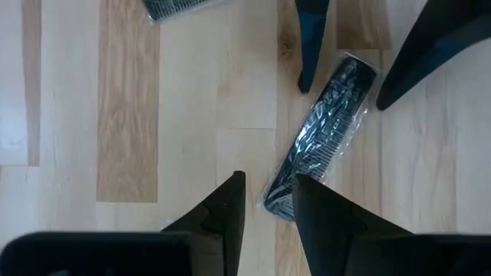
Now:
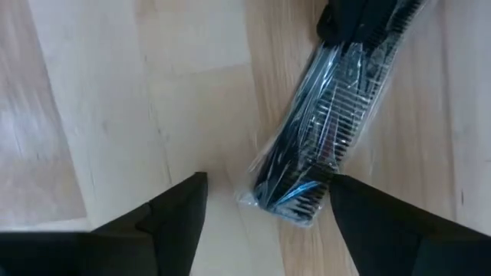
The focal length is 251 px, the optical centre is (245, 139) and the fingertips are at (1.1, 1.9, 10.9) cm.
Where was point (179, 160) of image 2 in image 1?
[223, 173]
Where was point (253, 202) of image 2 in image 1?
[263, 207]
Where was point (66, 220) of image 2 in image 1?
[144, 203]
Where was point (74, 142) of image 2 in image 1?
[161, 155]
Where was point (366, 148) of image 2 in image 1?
[333, 181]
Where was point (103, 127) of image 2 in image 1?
[182, 149]
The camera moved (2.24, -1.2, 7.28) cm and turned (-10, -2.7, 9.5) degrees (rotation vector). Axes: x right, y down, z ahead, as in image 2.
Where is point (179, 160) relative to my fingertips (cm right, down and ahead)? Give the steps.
Same point in image 1: (223, 173)
Lens distortion: small
Corrected for the turn = (223, 173) rotated by (10, 2.7, -9.5) degrees = (237, 131)
Parallax in x = 237 − 179 = 58 px
Pixels from centre = 237 − 245 = -8 px
Depth = (focal length × move right − pixels from centre × move ahead) / parallax = (251 × 2.24 − (-8) × 7.28) / 58 = (562.24 − (-58.24)) / 58 = 620.48 / 58 = 10.7 cm
Right of the camera = (x − centre x) × depth / focal length = (179 − 245) × 10.7 / 251 = -2.8 cm
Down from the camera = (y − centre y) × depth / focal length = (160 − 139) × 10.7 / 251 = 0.9 cm
From the fingertips = (right, down, depth) − fingertips = (-2.8, 0.9, 10.7) − (1.1, 1.9, 10.9) = (-3.9, -1.0, -0.2) cm
Between the fingers? maybe
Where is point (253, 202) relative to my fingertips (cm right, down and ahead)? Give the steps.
Same point in image 1: (263, 207)
Lens distortion: small
Corrected for the turn = (263, 207) rotated by (10, 2.7, -9.5) degrees = (281, 157)
Parallax in y = 157 − 202 = -45 px
Pixels from centre = 157 − 139 = 18 px
Depth = (focal length × move down − pixels from centre × move ahead) / parallax = (251 × (-1.2) − 18 × 7.28) / (-45) = (-301.2 − 131.04) / (-45) = -432.24 / (-45) = 9.6 cm
Right of the camera = (x − centre x) × depth / focal length = (253 − 245) × 9.6 / 251 = 0.3 cm
Down from the camera = (y − centre y) × depth / focal length = (202 − 139) × 9.6 / 251 = 2.4 cm
From the fingertips = (right, down, depth) − fingertips = (0.3, 2.4, 9.6) − (1.1, 1.9, 10.9) = (-0.8, 0.5, -1.3) cm
Between the fingers? yes
